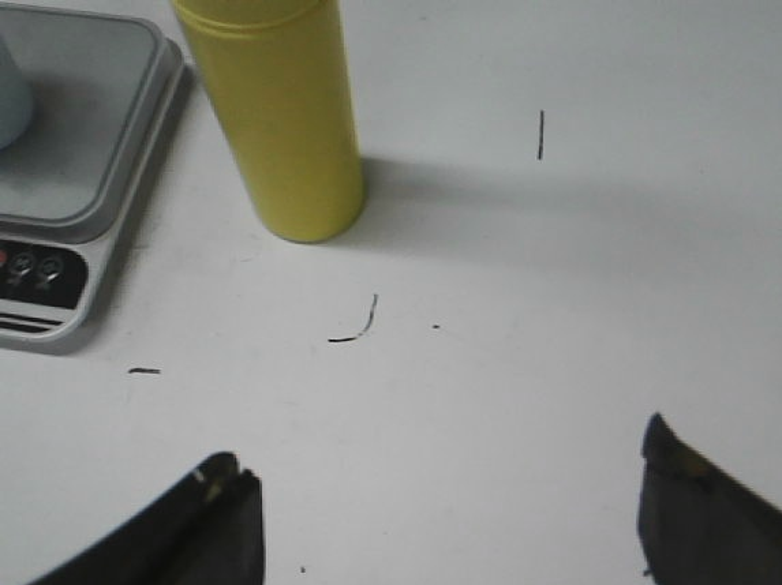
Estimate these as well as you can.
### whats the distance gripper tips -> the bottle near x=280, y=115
21.1 cm

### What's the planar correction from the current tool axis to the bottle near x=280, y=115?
left 6.8 cm / up 4.9 cm

